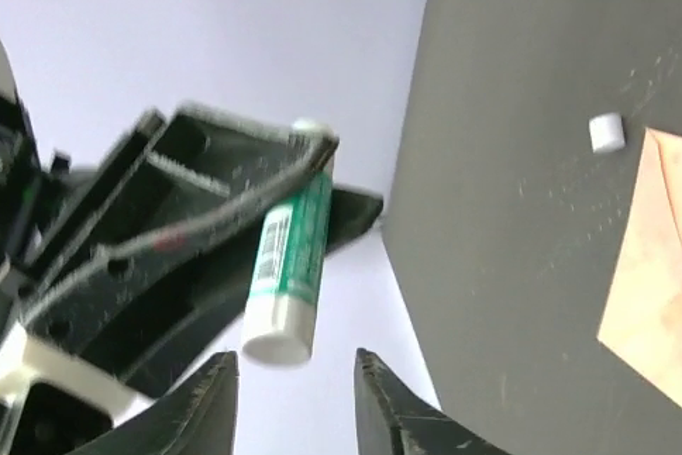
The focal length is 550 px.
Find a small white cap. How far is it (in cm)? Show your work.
Location: (608, 130)
Edge pixels: (604, 114), (609, 151)
Size in pixels = √((609 − 604)² + (151 − 114)²) = 37 px
Actual size ≈ 2.6 cm
Depth = focal length × actual size / size in pixels = 550 × 2.6 / 37 = 38.6 cm
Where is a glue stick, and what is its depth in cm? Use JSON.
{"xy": [281, 306], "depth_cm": 13.9}
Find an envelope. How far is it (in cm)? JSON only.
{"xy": [667, 324], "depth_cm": 35.9}
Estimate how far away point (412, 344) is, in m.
0.930
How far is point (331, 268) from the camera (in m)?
1.037
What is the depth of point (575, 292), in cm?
45.6
